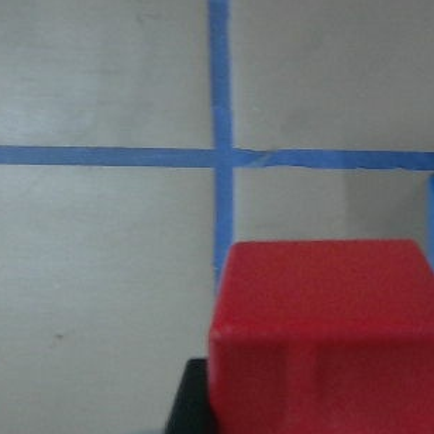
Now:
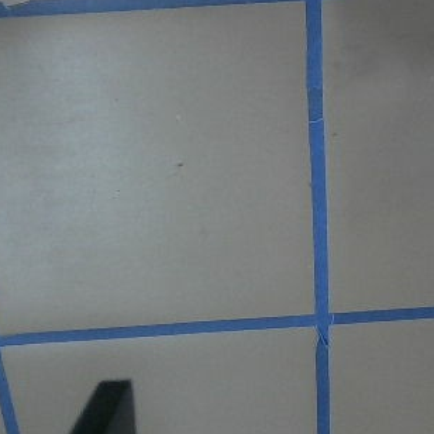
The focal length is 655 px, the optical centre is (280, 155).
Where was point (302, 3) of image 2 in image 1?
[210, 170]
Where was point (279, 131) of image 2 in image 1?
[181, 311]
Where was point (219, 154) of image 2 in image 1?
[107, 329]
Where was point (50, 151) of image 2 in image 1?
out of view
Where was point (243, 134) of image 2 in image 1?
[136, 310]
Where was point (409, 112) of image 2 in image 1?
hidden
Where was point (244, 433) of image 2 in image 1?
out of view
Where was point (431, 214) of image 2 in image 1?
hidden
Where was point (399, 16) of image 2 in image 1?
[332, 194]
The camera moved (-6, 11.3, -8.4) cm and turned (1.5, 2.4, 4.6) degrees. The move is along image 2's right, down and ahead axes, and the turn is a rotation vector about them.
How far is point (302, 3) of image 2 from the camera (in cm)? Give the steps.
Match in image 1: (210, 170)
Lens distortion: small
With the camera's turn undone = (210, 170) rotated by (-1.5, -2.4, -4.6) degrees = (184, 194)
Shift in y = 194 - 3 = 191 px
Pixels from centre = 194 - 155 = 39 px
Depth = (focal length × move down - pixels from centre × move ahead) / shift = (655 × 11.3 - 39 × (-8.4)) / 191 = (7401.5 - (-327.6)) / 191 = 7729.1 / 191 = 40.5 cm
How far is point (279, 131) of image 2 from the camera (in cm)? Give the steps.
Match in image 1: (181, 311)
Lens distortion: small
With the camera's turn undone = (181, 311) rotated by (-1.5, -2.4, -4.6) degrees = (166, 339)
Shift in y = 339 - 131 = 208 px
Pixels from centre = 339 - 155 = 184 px
Depth = (focal length × move down - pixels from centre × move ahead) / shift = (655 × 11.3 - 184 × (-8.4)) / 208 = (7401.5 - (-1545.6)) / 208 = 8947.1 / 208 = 43.0 cm
